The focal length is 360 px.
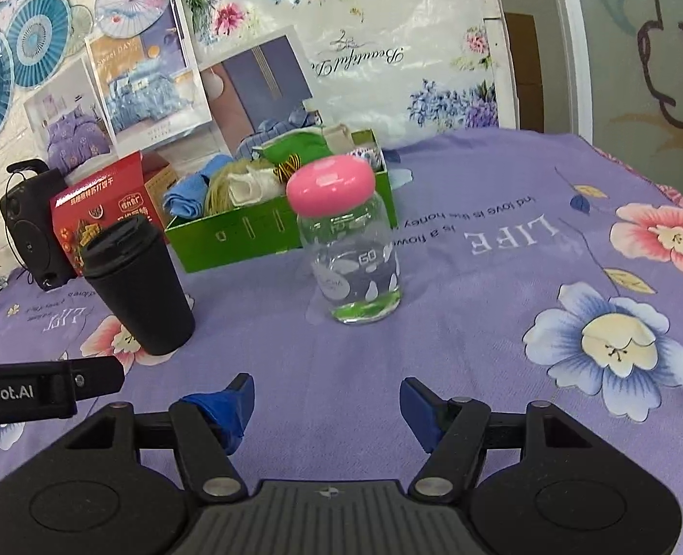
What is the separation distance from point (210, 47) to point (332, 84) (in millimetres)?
217

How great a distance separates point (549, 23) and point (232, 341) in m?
1.672

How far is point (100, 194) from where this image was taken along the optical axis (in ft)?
1.615

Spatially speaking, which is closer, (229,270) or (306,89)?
(229,270)

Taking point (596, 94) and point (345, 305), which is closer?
point (345, 305)

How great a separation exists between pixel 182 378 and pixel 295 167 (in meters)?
0.244

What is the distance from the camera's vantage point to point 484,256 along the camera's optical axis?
0.329 meters

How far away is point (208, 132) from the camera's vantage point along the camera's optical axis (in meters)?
0.573

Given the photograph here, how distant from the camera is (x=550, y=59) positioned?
1.154 meters

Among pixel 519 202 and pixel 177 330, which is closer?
pixel 177 330

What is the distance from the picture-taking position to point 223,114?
1.811 feet

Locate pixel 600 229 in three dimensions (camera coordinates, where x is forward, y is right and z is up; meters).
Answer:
(0.316, 0.280, 0.054)

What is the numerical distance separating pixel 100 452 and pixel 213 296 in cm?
34.4

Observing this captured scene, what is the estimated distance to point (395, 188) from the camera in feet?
1.615

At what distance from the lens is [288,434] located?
0.215 meters

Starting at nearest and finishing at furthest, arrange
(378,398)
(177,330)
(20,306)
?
(378,398) → (177,330) → (20,306)

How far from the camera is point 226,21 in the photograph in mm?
462

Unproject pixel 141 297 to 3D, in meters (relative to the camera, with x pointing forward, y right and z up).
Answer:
(0.283, -0.175, -0.016)

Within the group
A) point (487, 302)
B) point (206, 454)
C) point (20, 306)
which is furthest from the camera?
point (20, 306)

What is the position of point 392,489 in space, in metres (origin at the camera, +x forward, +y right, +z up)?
(0.055, 0.009, -0.037)

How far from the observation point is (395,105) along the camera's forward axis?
21.58 inches

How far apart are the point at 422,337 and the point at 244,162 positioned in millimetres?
318

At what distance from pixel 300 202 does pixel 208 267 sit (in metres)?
0.247
